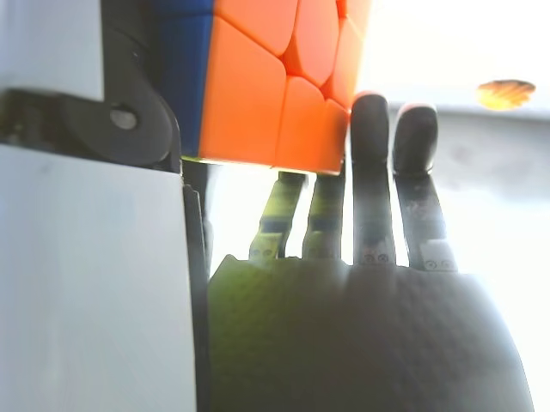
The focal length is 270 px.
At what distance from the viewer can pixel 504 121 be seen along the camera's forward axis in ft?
1.156

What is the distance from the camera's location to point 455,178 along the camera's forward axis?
37.2cm

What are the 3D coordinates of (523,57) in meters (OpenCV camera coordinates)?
(0.173, -0.113, 0.192)

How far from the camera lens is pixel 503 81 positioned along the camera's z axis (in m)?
0.231

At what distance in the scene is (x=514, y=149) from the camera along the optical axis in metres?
0.345

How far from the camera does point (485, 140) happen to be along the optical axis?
0.360 meters

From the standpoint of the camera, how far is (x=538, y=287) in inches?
13.28

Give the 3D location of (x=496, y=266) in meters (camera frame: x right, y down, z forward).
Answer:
(0.272, 0.078, 0.351)

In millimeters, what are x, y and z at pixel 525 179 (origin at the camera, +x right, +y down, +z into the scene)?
(303, -37, 339)

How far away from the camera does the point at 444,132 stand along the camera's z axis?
38.2 cm

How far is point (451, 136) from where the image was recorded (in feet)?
1.241

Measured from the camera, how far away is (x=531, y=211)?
1.103ft
